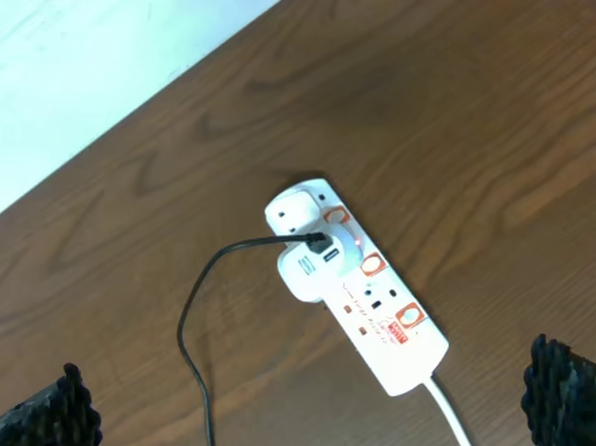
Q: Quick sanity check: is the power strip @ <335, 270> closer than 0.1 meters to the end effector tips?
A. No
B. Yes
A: A. No
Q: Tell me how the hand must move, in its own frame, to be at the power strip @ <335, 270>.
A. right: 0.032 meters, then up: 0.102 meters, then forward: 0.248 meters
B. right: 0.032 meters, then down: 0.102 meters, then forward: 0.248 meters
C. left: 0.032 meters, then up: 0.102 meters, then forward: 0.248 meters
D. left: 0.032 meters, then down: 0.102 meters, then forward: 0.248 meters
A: B. right: 0.032 meters, then down: 0.102 meters, then forward: 0.248 meters
